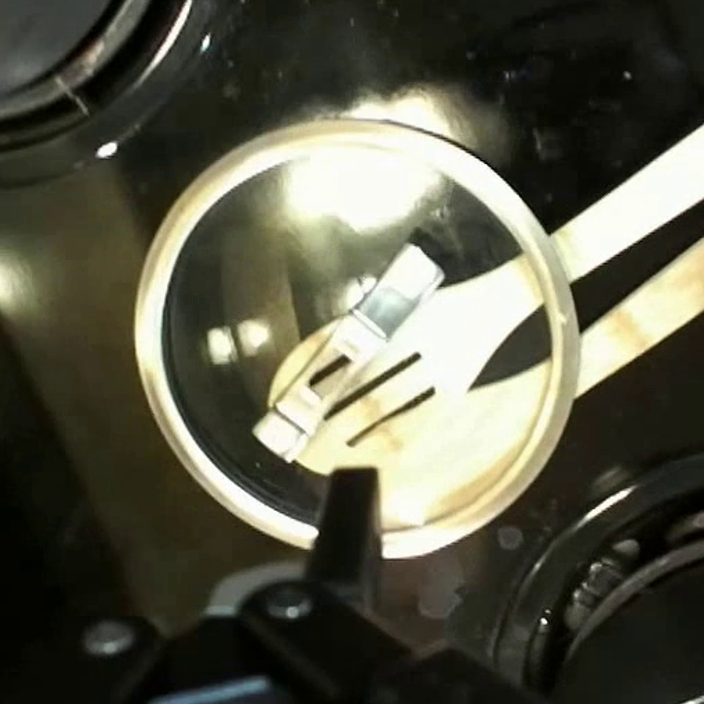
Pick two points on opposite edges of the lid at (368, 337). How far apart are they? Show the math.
True size ~ 17.5 cm
Opposite edges: (137, 310), (577, 362)
Size in pixels = sqrt((577 - 137)**2 + (362 - 310)**2) = 443 px
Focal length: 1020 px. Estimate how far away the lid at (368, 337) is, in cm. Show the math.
Depth = focal length * true size / size in pixels = 1020 * 17.5 / 443 = 40.3 cm
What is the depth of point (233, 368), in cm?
41.4
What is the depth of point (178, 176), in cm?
39.6
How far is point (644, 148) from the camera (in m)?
0.384
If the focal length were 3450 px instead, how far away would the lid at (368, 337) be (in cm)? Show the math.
Depth = focal length * true size / size in pixels = 3450 * 17.5 / 443 = 136.3 cm
